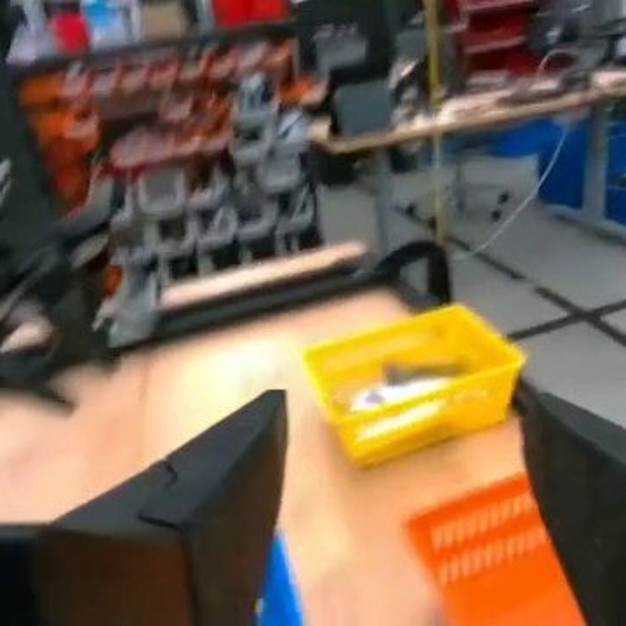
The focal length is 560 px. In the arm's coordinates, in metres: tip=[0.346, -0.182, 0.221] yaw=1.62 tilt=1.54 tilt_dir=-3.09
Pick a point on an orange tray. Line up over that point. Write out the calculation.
Orange tray: at (477, 538)
Where the gripper would land: below the image
Offset right in the image ≈ 0.038 m
Offset up in the image ≈ 0.145 m
Image right, in the arm's axes = (cos(yaw), sin(yaw)) = (cos(1.62), sin(1.62)) = (-0.049, 0.999)
Image up, in the arm's axes = (-sin(yaw), cos(yaw)) = (-0.999, -0.049)
Move = offset right × image right + offset up × image up = 0.038 × (-0.049, 0.999) + 0.145 × (-0.999, -0.049) = (-0.147, 0.031) m
Goal = tip + move = (0.346, -0.182) + (-0.147, 0.031) = (0.199, -0.151) m
Length of the move = √((-0.147)² + 0.031²) = 0.150 m
Already lined up (within 0.02 m)? 0.150 ≥ 0.02, so no
